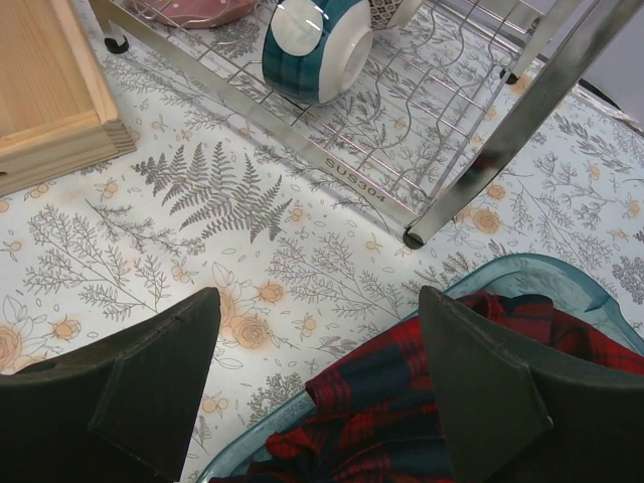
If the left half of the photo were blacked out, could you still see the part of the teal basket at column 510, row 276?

yes

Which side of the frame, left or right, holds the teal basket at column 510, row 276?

right

